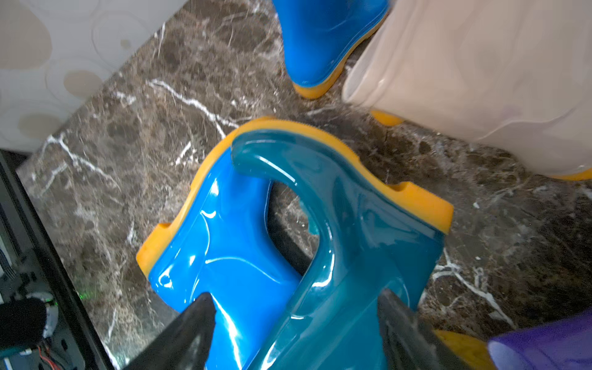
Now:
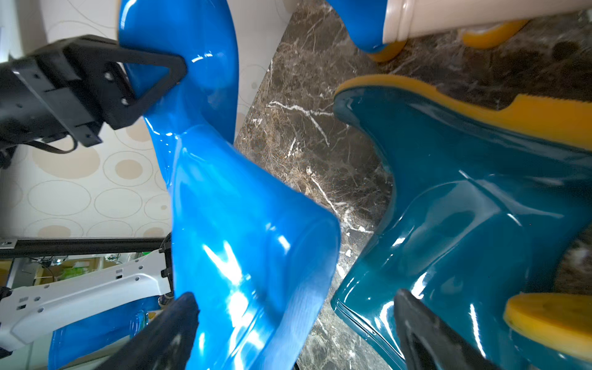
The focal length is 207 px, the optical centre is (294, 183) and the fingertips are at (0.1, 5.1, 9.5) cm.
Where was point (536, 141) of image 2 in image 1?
[421, 222]
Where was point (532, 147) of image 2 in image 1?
[417, 225]
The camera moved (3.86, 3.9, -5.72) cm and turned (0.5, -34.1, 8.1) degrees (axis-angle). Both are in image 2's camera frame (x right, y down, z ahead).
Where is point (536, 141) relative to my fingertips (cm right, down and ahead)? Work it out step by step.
Same point in image 1: (421, 222)
Lens distortion: small
With the camera's turn undone = (421, 222) rotated by (-0.5, 34.1, -8.1) degrees = (766, 214)
Disparity in x = 766 − 536 = 230 px
Pixels from centre = 766 − 294 = 472 px
Depth = (focal length × move right − pixels from centre × move ahead) / disparity = (207 × 3.86 − 472 × (-5.72)) / 230 = (799.02 − (-2699.84)) / 230 = 3498.86 / 230 = 15.2 cm
Right of the camera ≈ 17.8 cm
Down from the camera ≈ -2.9 cm
Offset = (right, down, depth) − fingertips = (17.8, -2.9, 15.2) − (0.1, 5.1, 9.5) = (17.7, -8.0, 5.7) cm
Between the fingers? no
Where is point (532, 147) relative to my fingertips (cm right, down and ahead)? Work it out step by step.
Same point in image 1: (417, 225)
Lens distortion: small
With the camera's turn undone = (417, 225) rotated by (-0.5, 34.1, -8.1) degrees = (750, 220)
Disparity in x = 750 − 532 = 218 px
Pixels from centre = 750 − 294 = 456 px
Depth = (focal length × move right − pixels from centre × move ahead) / disparity = (207 × 3.86 − 456 × (-5.72)) / 218 = (799.02 − (-2608.32)) / 218 = 3407.34 / 218 = 15.6 cm
Right of the camera ≈ 18.0 cm
Down from the camera ≈ -2.5 cm
Offset = (right, down, depth) − fingertips = (18.0, -2.5, 15.6) − (0.1, 5.1, 9.5) = (17.9, -7.6, 6.1) cm
Between the fingers? no
